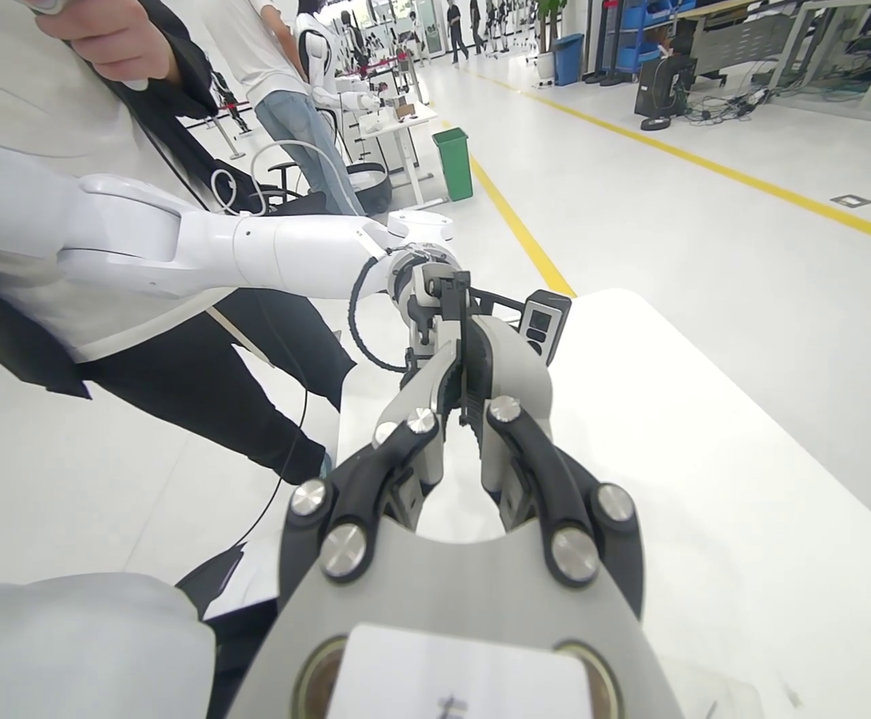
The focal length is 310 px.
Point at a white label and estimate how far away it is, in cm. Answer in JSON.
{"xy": [395, 673], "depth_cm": 4.4}
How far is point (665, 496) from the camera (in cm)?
36.4
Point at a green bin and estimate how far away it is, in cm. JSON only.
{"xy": [452, 146], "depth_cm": 237.8}
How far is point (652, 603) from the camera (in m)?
0.304
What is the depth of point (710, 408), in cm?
42.6
